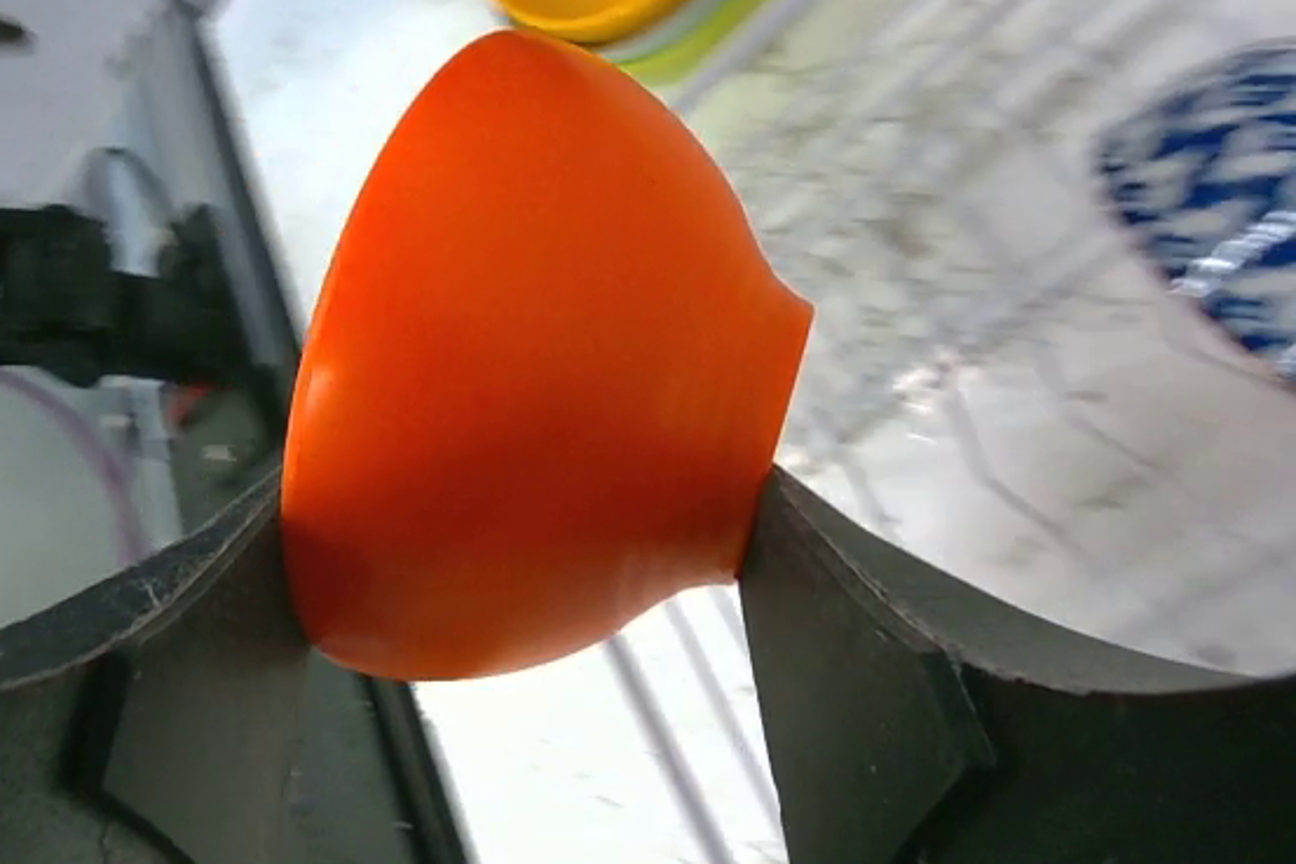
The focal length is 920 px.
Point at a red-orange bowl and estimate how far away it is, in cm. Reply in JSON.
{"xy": [533, 366], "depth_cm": 11.4}
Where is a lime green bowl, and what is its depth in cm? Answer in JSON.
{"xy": [730, 17], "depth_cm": 34.7}
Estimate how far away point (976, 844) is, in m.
0.07
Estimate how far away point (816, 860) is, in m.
0.10
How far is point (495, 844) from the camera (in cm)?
40.2
